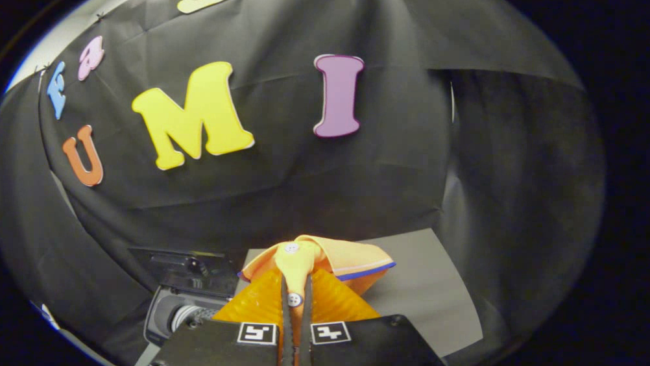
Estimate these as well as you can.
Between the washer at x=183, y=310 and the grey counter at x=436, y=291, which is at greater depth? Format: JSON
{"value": "washer"}
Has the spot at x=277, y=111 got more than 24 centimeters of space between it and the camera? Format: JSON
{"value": true}
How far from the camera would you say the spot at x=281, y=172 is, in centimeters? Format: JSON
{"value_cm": 65.1}
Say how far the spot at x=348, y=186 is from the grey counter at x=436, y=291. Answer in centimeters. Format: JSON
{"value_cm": 51.4}
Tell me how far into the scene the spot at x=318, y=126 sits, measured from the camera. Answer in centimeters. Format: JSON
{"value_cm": 59.1}
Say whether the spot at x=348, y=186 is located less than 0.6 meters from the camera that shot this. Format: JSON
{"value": false}
